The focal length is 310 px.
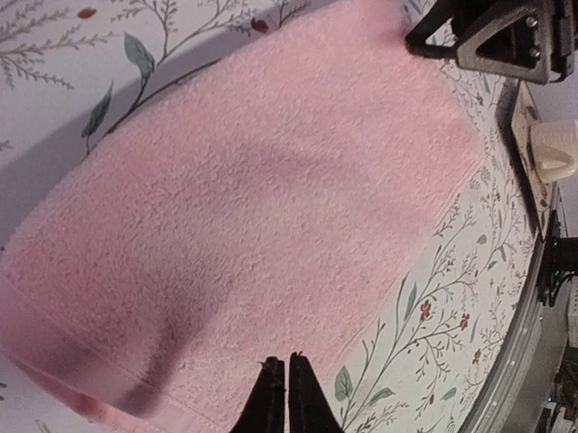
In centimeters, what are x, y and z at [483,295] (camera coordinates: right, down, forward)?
(20.3, 8.6, 26.5)

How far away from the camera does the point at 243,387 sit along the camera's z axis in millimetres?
120

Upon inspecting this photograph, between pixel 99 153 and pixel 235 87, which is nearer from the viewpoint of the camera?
pixel 99 153

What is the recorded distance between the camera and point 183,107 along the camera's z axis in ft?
0.374

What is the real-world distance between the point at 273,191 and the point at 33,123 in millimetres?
113

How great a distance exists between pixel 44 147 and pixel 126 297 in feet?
0.239

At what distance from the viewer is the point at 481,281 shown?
0.862ft

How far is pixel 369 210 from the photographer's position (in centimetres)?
16.1

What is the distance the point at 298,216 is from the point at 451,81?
0.245 m

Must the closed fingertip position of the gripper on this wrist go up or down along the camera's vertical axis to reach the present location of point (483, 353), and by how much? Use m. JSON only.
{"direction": "down", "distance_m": 0.104}

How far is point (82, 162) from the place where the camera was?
0.334 ft

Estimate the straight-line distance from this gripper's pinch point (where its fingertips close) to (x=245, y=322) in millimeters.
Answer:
35

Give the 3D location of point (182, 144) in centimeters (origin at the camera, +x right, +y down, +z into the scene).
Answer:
(-4.0, -2.6, 11.4)

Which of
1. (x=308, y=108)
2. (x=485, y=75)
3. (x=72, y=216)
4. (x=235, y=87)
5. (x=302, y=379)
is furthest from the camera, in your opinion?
(x=485, y=75)

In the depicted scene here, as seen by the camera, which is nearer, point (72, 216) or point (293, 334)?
point (72, 216)

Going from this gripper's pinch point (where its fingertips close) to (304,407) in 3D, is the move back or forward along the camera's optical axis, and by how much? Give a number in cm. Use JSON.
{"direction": "back", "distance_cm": 3.0}

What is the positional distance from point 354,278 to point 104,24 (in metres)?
0.181

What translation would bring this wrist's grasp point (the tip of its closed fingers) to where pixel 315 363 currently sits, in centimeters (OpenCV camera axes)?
(1.4, 2.4, 4.8)

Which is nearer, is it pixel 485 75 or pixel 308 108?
pixel 308 108

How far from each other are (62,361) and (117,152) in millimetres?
85

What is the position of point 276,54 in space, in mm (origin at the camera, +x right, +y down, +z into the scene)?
(-5, -77, 136)

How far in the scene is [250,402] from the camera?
0.066 metres

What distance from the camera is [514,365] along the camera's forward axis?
324 mm

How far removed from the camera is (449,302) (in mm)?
228

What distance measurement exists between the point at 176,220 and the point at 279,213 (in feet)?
0.147

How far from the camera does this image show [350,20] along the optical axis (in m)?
0.159

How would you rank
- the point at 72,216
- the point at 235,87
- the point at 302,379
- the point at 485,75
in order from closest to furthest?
the point at 302,379 → the point at 72,216 → the point at 235,87 → the point at 485,75
